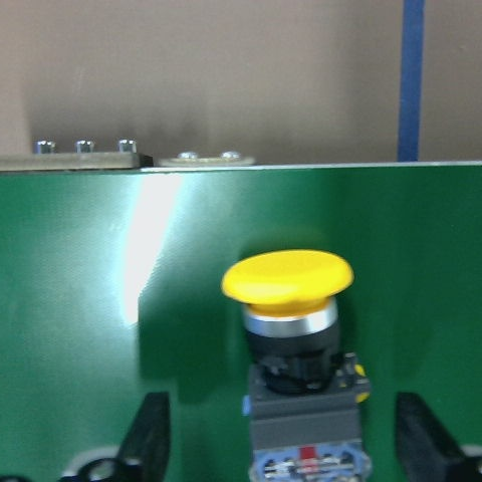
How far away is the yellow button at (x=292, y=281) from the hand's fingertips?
Looks like 4.7 cm.
